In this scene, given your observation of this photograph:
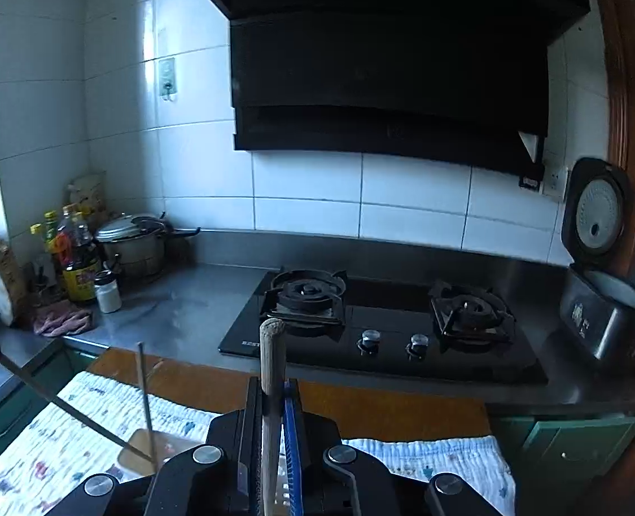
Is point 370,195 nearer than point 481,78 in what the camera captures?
No

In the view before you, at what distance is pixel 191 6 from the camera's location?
0.85 m

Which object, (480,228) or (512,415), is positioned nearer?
(512,415)

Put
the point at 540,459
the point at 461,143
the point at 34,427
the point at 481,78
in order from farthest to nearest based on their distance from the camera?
the point at 461,143
the point at 481,78
the point at 540,459
the point at 34,427

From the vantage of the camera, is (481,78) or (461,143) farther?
(461,143)

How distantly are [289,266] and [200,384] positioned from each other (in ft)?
1.89

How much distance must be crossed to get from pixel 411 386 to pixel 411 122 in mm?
664

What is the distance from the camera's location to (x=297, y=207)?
106.3 centimetres

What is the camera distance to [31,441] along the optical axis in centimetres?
37.1

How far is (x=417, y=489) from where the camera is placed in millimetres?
63

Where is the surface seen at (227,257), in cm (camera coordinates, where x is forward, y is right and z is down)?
(111.8, -29.5, -0.3)

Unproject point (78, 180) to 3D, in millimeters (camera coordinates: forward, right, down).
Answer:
(988, -817, -300)

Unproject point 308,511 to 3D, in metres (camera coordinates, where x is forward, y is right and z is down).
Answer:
(0.057, 0.000, 0.051)

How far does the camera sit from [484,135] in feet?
2.79

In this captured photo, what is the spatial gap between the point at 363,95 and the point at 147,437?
2.844 feet

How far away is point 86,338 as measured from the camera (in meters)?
0.69

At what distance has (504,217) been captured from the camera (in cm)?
96.9

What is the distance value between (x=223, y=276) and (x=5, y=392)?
28.21 inches

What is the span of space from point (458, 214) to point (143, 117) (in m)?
1.06

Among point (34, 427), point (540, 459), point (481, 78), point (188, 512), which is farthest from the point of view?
point (481, 78)

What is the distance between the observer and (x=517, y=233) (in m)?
0.98

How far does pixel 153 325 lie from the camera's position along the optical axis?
773 mm

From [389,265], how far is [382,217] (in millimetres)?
146
